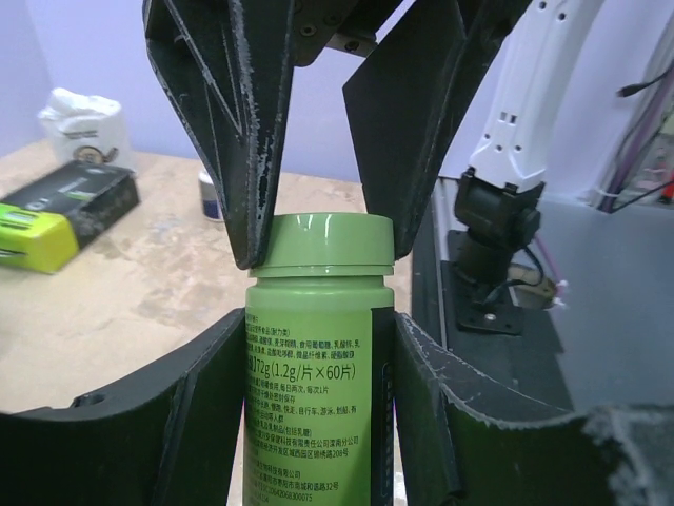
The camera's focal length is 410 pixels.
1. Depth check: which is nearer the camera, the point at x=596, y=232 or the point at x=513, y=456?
the point at x=513, y=456
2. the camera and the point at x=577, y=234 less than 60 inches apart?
yes
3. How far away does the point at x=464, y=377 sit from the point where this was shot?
3.5 inches
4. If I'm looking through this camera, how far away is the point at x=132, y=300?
17.6 inches
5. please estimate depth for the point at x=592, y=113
25.8 inches
